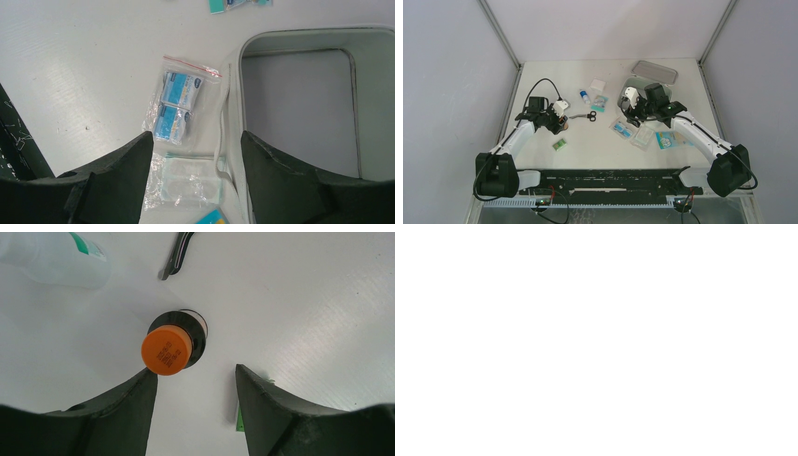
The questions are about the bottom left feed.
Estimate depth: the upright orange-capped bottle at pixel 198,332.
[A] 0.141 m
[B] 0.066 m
[A]
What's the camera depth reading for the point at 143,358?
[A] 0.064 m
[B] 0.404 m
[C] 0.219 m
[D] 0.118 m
[D]
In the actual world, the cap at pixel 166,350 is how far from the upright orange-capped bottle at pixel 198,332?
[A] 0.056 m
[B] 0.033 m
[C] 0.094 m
[B]
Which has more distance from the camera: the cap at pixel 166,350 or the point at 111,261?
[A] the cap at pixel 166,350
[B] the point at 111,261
[B]
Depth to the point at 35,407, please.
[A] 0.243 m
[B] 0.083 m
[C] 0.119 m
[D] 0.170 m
[A]
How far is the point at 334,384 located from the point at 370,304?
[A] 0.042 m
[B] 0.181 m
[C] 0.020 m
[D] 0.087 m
[D]
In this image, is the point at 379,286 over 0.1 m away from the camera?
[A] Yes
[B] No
[A]
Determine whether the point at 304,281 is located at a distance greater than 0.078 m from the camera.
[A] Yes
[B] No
[A]
